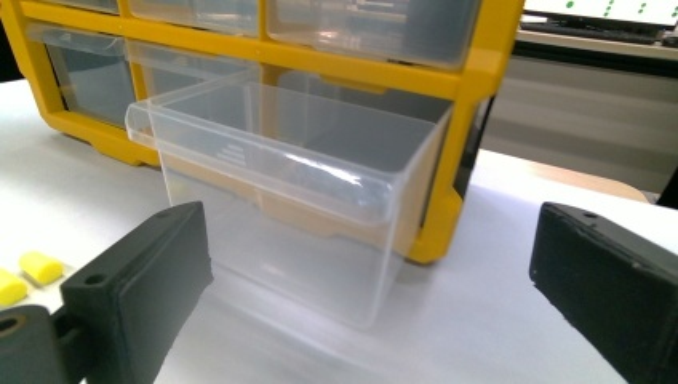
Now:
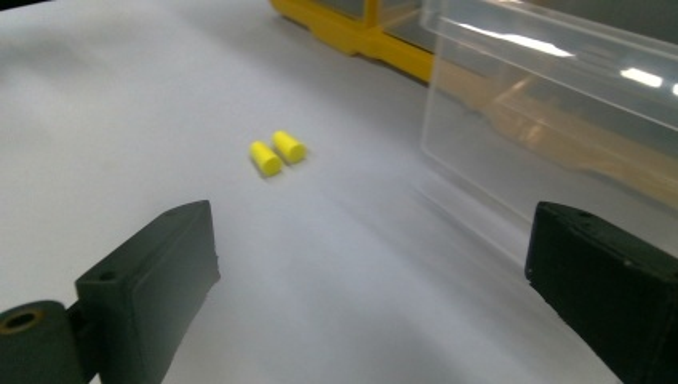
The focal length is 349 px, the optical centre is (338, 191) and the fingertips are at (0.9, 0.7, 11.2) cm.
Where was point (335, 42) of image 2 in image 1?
[118, 155]
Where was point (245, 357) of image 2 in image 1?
out of view
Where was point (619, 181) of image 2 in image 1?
[359, 240]
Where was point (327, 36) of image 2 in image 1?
[108, 149]
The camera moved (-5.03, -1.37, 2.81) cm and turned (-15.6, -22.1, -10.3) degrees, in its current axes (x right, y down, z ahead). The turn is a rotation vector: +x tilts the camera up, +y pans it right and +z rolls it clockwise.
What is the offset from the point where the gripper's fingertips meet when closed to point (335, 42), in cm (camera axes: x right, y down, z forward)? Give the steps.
Same point in image 1: (118, 155)
Lens distortion: small
With the camera's turn undone = (118, 155) rotated by (15.6, 22.1, 10.3) degrees = (283, 40)
Shift in x = 283 - 335 = -52 px
Pixels from centre = 283 - 338 = -55 px
Depth = (focal length * move right - pixels from centre * move ahead) / shift = (349 * (-5.03) - (-55) * 2.81) / (-52) = (-1755.47 - (-154.55)) / (-52) = -1600.92 / (-52) = 30.8 cm
Right of the camera = (x - centre x) * depth / focal length = (335 - 338) * 30.8 / 349 = -0.3 cm
Down from the camera = (y - centre y) * depth / focal length = (42 - 191) * 30.8 / 349 = -13.1 cm
From the fingertips = (right, down, depth) - fingertips = (-0.3, -13.1, 30.8) - (0.9, 0.7, 11.2) = (-1.2, -13.8, 19.6) cm
Would the fingertips close on that exact spot? no
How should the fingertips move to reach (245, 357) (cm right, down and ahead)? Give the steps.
Same point in image 1: out of view, so can't triangulate
Estimated depth: about 13.5 cm
Right of the camera = (x - centre x) * depth / focal length = (245 - 338) * 13.5 / 349 = -3.6 cm
Down from the camera = (y - centre y) * depth / focal length = (357 - 191) * 13.5 / 349 = 6.4 cm
From the fingertips = (right, down, depth) - fingertips = (-3.6, 6.4, 13.5) - (0.9, 0.7, 11.2) = (-4.5, 5.7, 2.3) cm
Would the fingertips close on that exact spot? no
